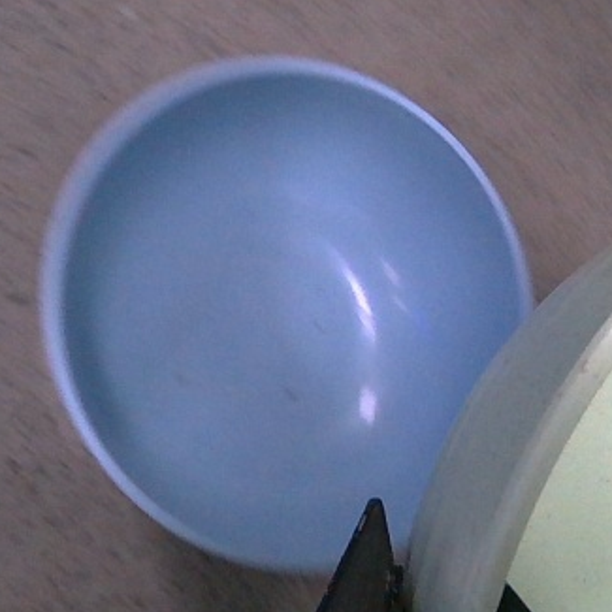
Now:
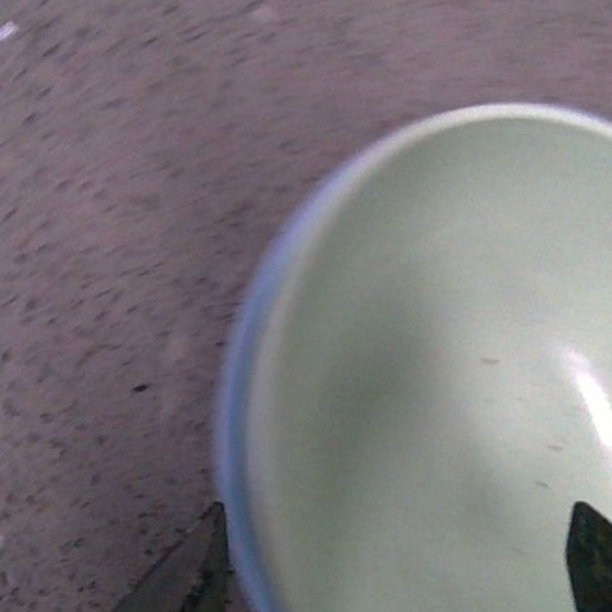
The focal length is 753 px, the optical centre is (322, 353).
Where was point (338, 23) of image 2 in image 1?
[195, 24]
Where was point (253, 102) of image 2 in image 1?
[118, 82]
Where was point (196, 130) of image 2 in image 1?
[68, 101]
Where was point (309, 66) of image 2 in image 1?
[169, 57]
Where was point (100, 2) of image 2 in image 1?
out of view
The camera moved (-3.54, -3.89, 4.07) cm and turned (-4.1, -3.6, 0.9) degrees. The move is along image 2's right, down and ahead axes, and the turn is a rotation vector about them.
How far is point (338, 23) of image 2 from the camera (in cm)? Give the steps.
Match in image 1: (195, 24)
Lens distortion: small
With the camera's turn undone = (195, 24) rotated by (4.1, 3.6, -0.9) degrees = (234, -37)
Shift in x = 234 - 338 = -104 px
Pixels from centre = 234 - 322 = -88 px
Depth = (focal length · move right - pixels from centre · move ahead) / shift = (753 · (-3.54) - (-88) · 4.07) / (-104) = (-2665.62 - (-358.16)) / (-104) = -2307.46 / (-104) = 22.2 cm
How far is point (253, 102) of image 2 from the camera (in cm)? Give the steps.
Match in image 1: (118, 82)
Lens distortion: small
With the camera's turn undone = (118, 82) rotated by (4.1, 3.6, -0.9) degrees = (158, 27)
Shift in x = 158 - 253 = -95 px
Pixels from centre = 158 - 322 = -164 px
Depth = (focal length · move right - pixels from centre · move ahead) / shift = (753 · (-3.54) - (-164) · 4.07) / (-95) = (-2665.62 - (-667.48)) / (-95) = -1998.14 / (-95) = 21.0 cm
